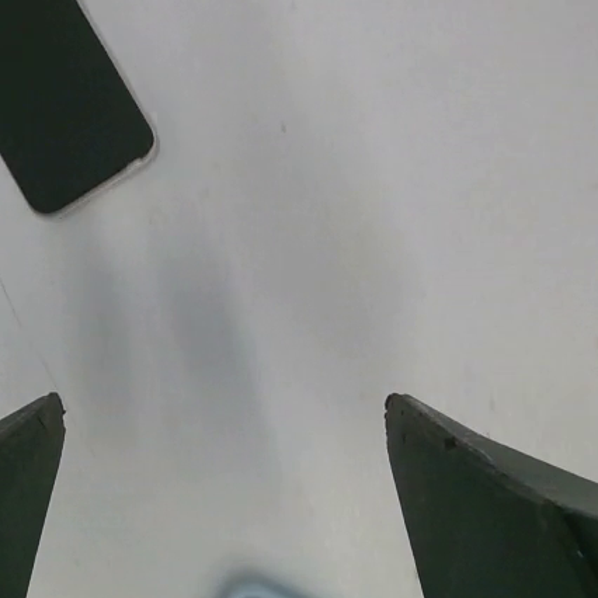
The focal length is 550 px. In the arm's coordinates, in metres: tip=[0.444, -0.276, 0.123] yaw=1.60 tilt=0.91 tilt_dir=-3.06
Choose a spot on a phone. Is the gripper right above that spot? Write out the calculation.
Phone: at (63, 120)
Going straight down, the gripper lands at: (242, 385)
Gap right in the picture ≈ -0.083 m
Gap up in the picture ≈ 0.126 m
Picture right, in the arm's axes = (cos(yaw), sin(yaw)) = (cos(1.60), sin(1.60)) = (-0.029, 1.000)
Picture up, in the arm's axes = (-sin(yaw), cos(yaw)) = (-1.000, -0.029)
Move = gap right · picture right + gap up · picture up = -0.083 · (-0.029, 1.000) + 0.126 · (-1.000, -0.029) = (-0.124, -0.087) m
Goal = tip + move = (0.444, -0.276) + (-0.124, -0.087) = (0.320, -0.363) m
Distance to move = √((-0.124)² + (-0.087)²) = 0.151 m
Lined up (within 0.02 m)? 0.151 ≥ 0.02, so no
